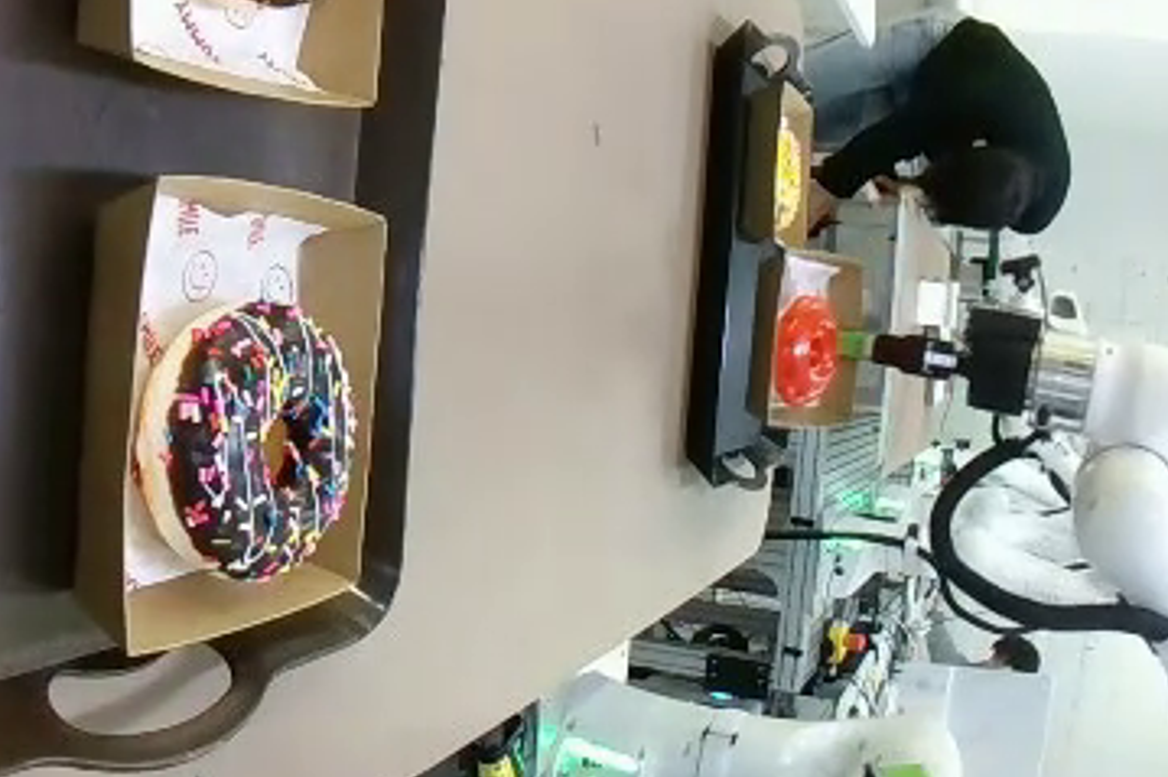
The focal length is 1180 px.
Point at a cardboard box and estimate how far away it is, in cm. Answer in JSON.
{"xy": [183, 609], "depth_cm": 37.6}
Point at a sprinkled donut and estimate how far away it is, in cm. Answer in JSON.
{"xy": [255, 365], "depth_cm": 37.1}
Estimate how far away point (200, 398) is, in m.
0.355
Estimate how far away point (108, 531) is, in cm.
33.8
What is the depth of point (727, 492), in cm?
107.5
